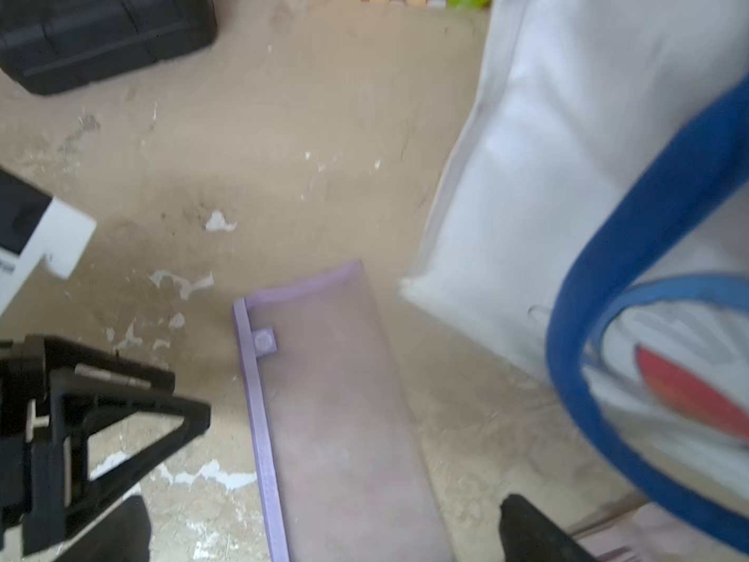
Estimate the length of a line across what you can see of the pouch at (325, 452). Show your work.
Physical span: about 12.1 cm
Endpoints: (256, 473), (415, 427)
Apparent span = sqrt((415 - 256)^2 + (473 - 427)^2) = 166 px
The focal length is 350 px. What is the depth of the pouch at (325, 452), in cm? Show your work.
Distance = focal length * physical span / apparent span = 350 * 12.1 / 166 = 25.5 cm
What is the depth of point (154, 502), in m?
0.265
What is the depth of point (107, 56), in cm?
40.5
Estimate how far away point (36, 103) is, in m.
0.436
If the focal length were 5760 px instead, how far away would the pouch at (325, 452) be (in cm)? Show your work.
Distance = focal length * physical span / apparent span = 5760 * 12.1 / 166 = 419.9 cm
